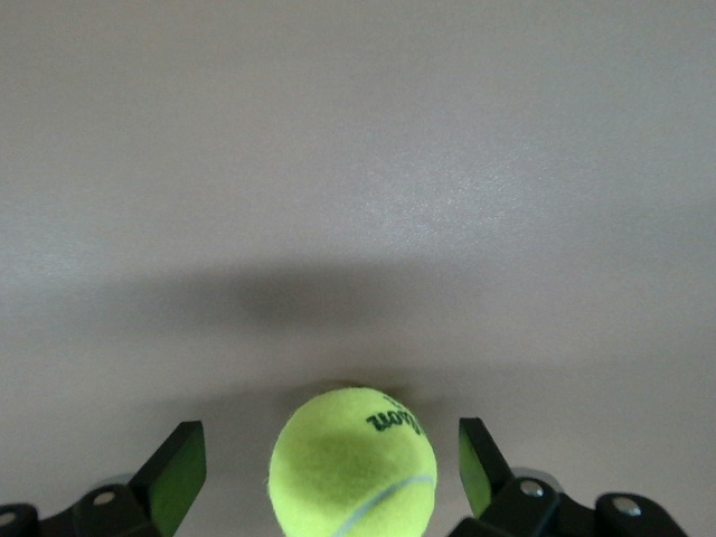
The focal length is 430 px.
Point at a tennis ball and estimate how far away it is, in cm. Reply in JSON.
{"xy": [354, 467], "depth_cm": 14.4}
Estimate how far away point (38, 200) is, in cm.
20.0
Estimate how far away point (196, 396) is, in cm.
20.4
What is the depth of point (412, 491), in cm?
14.7
